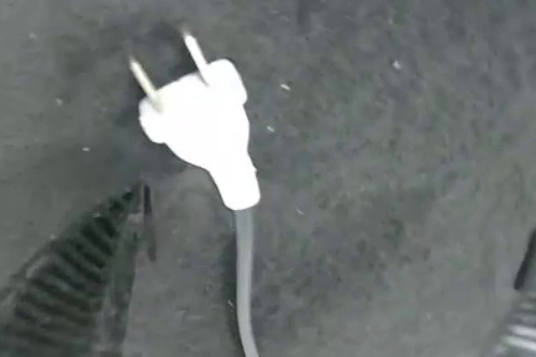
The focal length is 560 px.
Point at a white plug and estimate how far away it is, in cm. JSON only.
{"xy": [195, 116], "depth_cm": 13.3}
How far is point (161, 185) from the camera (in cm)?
14.6
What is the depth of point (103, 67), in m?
0.127
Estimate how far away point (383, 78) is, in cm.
14.1
